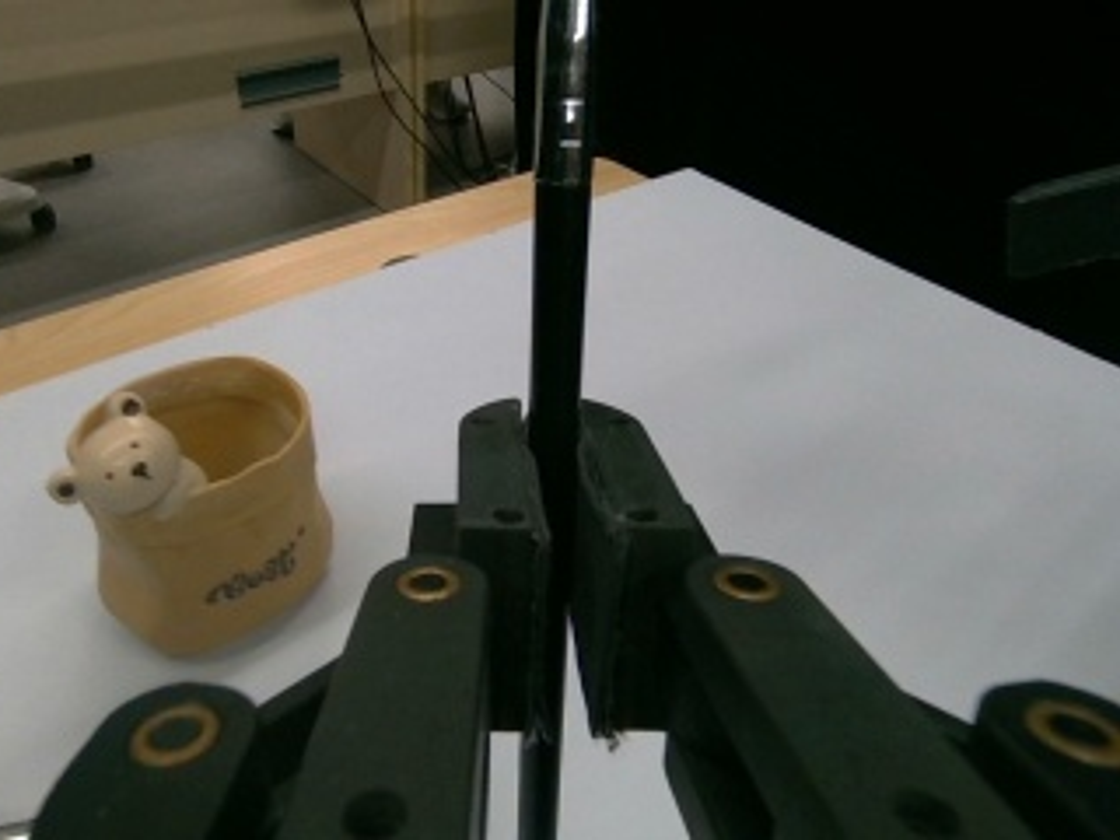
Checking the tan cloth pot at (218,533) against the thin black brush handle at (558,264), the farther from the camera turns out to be the tan cloth pot.
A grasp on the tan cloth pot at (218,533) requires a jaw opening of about eight centimetres.
